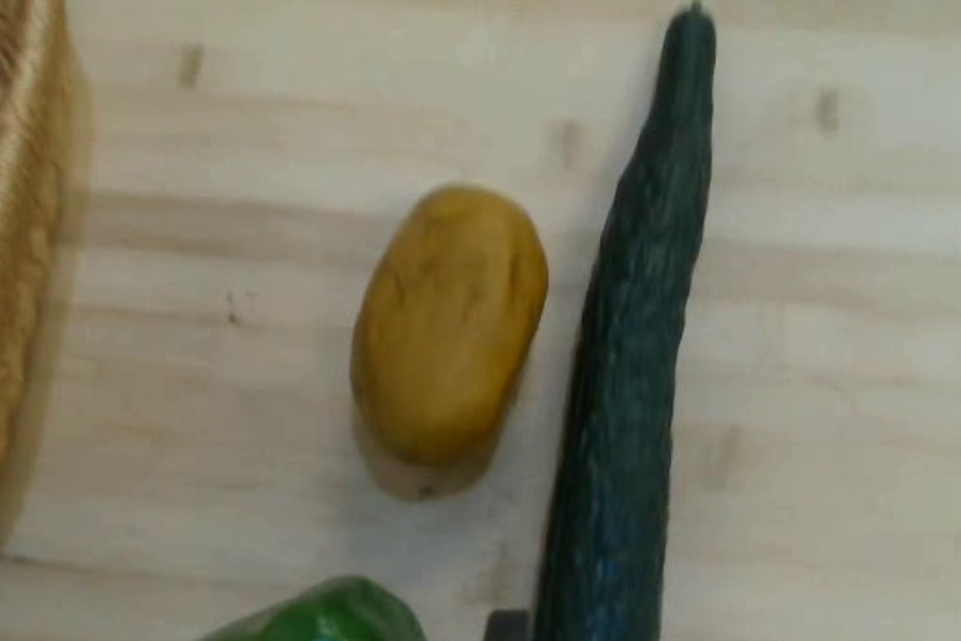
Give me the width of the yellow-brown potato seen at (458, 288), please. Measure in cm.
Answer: Around 5.3cm
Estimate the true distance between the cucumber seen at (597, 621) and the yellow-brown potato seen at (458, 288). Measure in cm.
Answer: Around 10.8cm
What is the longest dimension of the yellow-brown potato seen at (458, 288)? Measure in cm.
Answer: Around 8.9cm
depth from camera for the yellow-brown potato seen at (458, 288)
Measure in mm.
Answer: Around 340mm
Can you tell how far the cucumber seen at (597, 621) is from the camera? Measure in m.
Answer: Around 0.321m
